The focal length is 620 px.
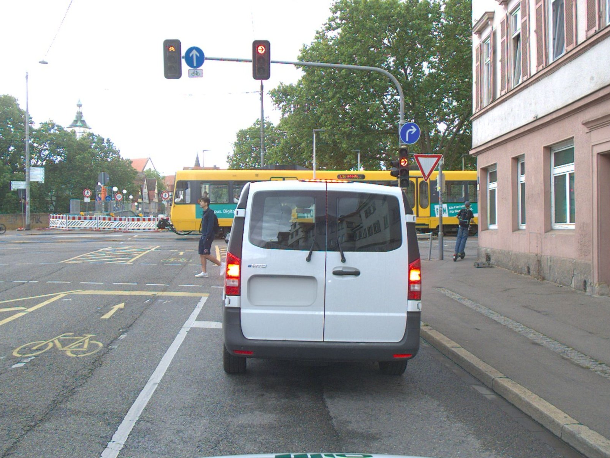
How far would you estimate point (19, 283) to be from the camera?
42.3 ft

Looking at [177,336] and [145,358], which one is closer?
[145,358]

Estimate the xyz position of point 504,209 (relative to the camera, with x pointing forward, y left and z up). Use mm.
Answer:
(17034, -5484, 508)

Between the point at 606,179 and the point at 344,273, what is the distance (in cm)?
822

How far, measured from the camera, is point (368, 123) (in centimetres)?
4358

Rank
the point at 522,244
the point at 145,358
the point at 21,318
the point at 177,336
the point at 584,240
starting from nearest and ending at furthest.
1. the point at 145,358
2. the point at 177,336
3. the point at 21,318
4. the point at 584,240
5. the point at 522,244

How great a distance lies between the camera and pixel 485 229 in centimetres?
1918

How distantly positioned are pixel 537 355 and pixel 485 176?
42.2 feet

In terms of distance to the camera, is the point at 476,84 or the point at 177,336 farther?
the point at 476,84

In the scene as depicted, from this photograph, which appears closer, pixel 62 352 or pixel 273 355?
pixel 273 355

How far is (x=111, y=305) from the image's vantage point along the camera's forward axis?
1038 centimetres

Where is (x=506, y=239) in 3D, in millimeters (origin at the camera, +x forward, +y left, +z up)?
(16999, -5525, -286)

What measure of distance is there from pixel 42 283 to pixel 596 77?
462 inches

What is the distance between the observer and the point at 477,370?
6510 millimetres

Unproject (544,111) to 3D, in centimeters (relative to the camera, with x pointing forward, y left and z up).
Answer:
(1419, -548, 256)

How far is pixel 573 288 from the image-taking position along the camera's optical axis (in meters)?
12.5

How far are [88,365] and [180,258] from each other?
1362cm

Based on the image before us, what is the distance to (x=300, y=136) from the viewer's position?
50354 mm

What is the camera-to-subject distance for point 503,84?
16806mm

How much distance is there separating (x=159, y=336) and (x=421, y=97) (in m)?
36.8

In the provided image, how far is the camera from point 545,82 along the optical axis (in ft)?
46.2

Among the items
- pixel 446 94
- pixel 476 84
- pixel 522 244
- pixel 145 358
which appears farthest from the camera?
pixel 446 94

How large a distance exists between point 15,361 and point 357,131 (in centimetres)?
3690
